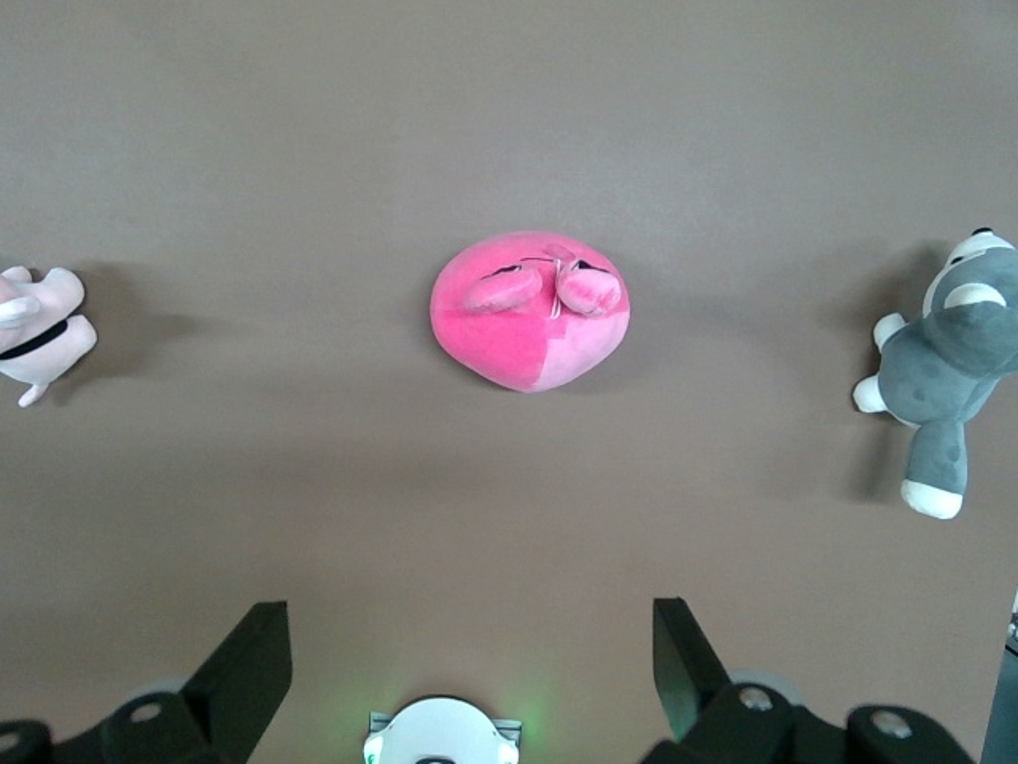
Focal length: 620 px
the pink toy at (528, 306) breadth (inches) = 7.2
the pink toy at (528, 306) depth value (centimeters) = 51.6
